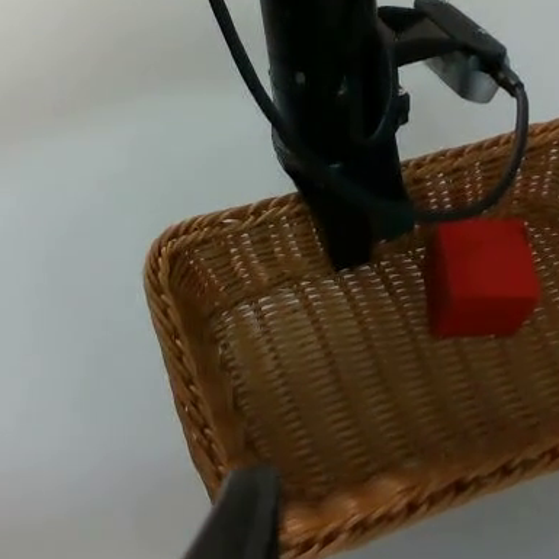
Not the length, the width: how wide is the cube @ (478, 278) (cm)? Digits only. 6.1
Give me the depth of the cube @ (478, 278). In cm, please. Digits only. 47.3
